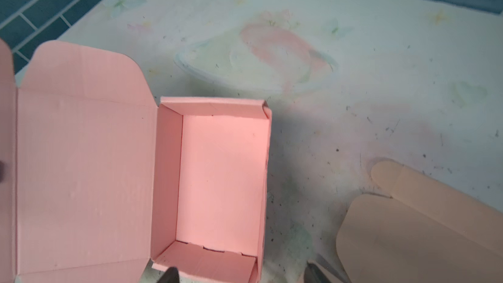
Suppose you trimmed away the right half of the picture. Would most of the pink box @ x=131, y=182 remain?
yes
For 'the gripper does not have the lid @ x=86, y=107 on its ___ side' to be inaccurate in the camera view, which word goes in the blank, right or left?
left
